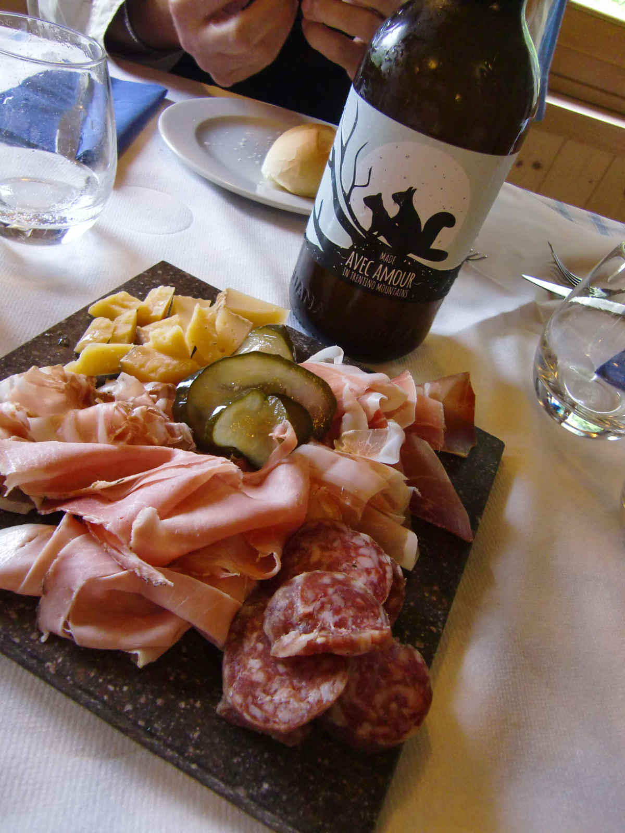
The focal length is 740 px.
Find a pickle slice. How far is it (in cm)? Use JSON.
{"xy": [245, 379], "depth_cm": 36.6}
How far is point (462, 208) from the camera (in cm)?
40.1
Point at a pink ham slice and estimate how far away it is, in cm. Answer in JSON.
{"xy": [127, 602], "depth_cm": 29.6}
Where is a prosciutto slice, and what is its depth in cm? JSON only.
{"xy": [362, 499], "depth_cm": 34.1}
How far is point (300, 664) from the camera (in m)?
0.28
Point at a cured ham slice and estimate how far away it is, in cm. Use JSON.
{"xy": [112, 427], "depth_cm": 33.8}
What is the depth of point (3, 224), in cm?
48.6
